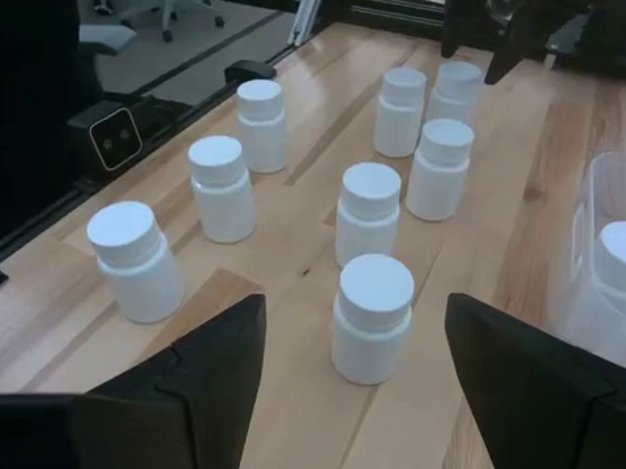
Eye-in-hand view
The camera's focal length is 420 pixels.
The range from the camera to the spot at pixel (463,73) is 0.361 meters.
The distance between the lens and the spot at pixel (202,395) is 0.064 meters.
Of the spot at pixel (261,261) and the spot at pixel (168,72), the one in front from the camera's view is the spot at pixel (261,261).
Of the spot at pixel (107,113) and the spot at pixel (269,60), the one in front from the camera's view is the spot at pixel (107,113).
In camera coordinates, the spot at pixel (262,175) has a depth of 0.376 meters.
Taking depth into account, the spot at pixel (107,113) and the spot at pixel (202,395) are 0.342 meters apart.
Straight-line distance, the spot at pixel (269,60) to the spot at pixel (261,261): 0.337 meters.
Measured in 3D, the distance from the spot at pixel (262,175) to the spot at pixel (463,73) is 0.192 meters.
